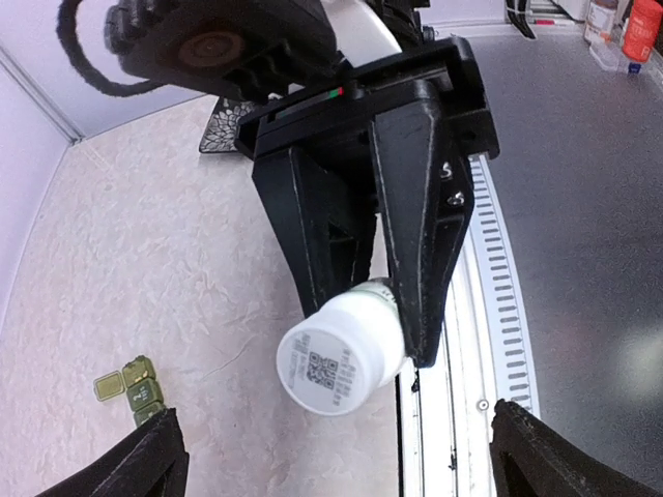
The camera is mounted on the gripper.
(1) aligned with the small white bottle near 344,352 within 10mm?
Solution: no
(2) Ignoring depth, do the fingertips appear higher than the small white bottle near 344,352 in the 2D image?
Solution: no
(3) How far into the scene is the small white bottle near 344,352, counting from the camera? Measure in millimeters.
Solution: 82
